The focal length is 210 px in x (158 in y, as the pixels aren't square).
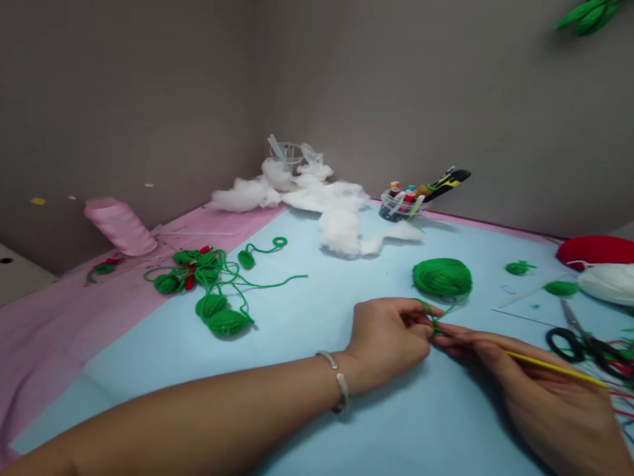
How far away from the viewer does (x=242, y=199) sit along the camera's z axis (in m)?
0.400

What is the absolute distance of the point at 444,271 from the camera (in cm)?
28.7

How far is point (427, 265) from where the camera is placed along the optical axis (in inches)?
12.04

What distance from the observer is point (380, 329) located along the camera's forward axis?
0.203 metres

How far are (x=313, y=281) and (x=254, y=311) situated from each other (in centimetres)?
9.7

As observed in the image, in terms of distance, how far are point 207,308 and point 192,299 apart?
0.162 ft

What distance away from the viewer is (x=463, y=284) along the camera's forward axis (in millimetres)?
285

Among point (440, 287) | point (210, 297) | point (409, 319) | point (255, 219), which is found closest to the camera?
point (210, 297)

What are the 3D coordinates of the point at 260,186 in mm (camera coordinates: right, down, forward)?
(-117, -140, 413)

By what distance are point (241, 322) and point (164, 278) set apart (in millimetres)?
129

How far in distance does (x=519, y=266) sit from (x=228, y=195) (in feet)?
1.752

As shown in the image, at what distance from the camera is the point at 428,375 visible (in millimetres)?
225

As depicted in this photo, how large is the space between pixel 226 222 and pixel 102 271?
21.4 centimetres

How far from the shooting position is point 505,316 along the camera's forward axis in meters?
0.311

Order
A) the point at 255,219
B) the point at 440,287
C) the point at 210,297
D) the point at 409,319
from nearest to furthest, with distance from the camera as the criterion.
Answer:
the point at 210,297 < the point at 409,319 < the point at 440,287 < the point at 255,219

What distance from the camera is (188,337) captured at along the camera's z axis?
0.211 meters

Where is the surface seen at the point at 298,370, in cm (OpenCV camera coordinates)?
(-1.6, 14.6, 17.1)

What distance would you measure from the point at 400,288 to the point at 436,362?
4.60 inches

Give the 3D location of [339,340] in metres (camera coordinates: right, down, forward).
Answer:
(0.024, 0.155, 0.241)

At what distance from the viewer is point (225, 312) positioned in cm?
22.6

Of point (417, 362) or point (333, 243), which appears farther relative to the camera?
point (333, 243)

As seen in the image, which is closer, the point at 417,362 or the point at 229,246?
the point at 417,362

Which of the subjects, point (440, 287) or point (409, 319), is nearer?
point (409, 319)
